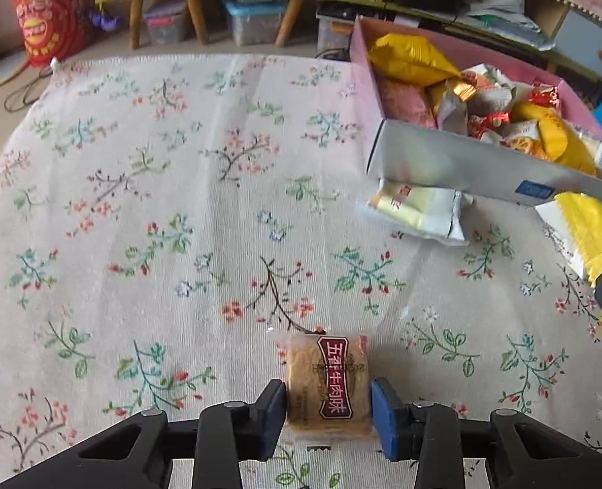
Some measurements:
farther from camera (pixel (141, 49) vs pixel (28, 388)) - Pixel (141, 49).
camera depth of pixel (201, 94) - 29.2 cm.
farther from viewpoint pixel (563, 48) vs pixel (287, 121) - Pixel (563, 48).
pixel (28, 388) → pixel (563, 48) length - 135.6 cm.
